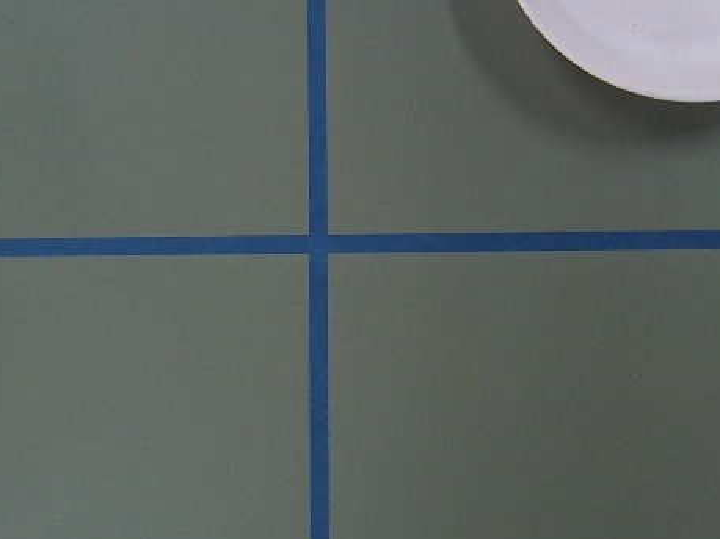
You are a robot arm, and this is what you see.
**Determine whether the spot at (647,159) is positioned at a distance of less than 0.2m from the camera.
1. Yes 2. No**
2

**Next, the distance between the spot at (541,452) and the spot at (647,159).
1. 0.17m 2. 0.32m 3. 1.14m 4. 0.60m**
1

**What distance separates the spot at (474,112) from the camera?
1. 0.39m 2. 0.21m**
1

